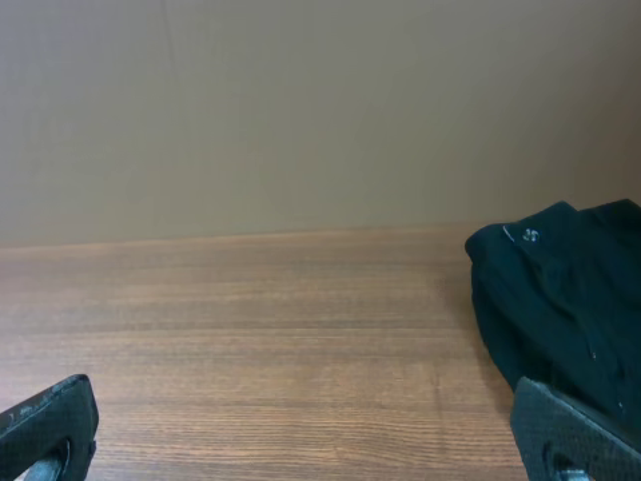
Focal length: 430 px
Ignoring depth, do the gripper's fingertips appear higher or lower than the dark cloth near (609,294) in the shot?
lower
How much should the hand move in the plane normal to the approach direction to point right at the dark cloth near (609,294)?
right 23.0 centimeters, down 10.8 centimeters
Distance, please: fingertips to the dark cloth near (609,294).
33.5 centimeters
